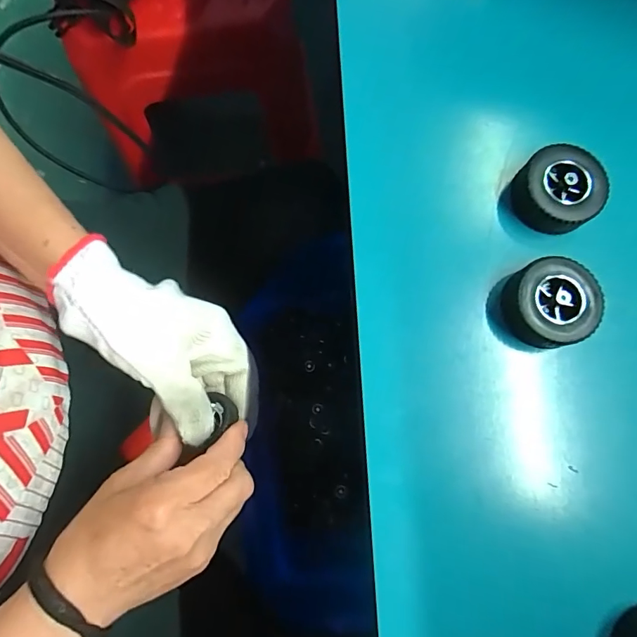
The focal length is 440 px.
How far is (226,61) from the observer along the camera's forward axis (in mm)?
566

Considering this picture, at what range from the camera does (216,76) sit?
1.910 ft

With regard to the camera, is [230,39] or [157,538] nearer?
[157,538]

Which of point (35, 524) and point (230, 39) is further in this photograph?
point (230, 39)

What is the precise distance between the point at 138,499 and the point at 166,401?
0.193ft

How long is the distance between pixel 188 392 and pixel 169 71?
45.7cm

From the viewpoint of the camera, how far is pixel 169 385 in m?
0.26

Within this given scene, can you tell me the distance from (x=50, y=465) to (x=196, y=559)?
0.388 ft

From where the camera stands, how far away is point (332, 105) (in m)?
0.58

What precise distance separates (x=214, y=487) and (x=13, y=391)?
0.428 ft

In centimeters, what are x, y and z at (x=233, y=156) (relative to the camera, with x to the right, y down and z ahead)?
(-12.2, -23.1, 63.1)

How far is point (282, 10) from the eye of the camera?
0.51 meters

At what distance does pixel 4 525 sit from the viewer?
0.25 meters

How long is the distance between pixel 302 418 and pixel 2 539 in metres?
0.65

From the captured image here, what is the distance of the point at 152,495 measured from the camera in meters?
0.22

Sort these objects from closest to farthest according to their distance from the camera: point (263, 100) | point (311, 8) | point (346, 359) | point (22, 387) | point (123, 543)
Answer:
1. point (123, 543)
2. point (22, 387)
3. point (311, 8)
4. point (263, 100)
5. point (346, 359)

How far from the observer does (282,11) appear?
1.678 feet

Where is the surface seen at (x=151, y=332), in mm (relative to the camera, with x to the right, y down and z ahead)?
(-99, 9, 264)

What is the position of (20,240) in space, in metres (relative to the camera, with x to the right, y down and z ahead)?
(-0.175, -0.046, 0.261)

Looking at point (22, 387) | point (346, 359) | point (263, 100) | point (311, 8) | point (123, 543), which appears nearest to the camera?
point (123, 543)

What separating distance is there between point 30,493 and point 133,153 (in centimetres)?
50.9

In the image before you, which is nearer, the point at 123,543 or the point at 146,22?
the point at 123,543

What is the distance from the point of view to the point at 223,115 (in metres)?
0.61
